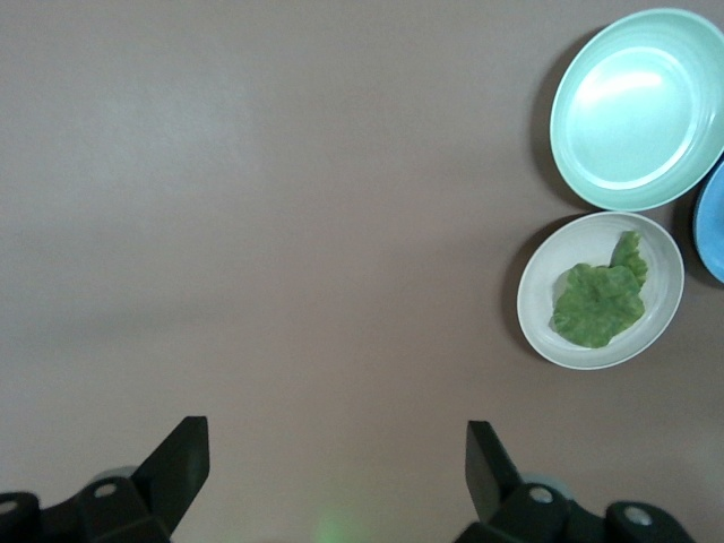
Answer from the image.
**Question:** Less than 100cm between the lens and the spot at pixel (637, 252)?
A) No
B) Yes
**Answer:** B

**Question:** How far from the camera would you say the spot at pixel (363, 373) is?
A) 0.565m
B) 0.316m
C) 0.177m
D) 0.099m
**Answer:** A

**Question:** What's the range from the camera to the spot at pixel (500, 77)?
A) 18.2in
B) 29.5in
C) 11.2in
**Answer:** A

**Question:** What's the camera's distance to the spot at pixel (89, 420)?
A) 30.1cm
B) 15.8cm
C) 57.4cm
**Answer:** C

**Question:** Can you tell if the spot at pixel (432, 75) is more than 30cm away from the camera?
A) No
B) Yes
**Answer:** B

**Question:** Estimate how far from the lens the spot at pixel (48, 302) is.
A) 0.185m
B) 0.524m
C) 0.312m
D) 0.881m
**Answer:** B

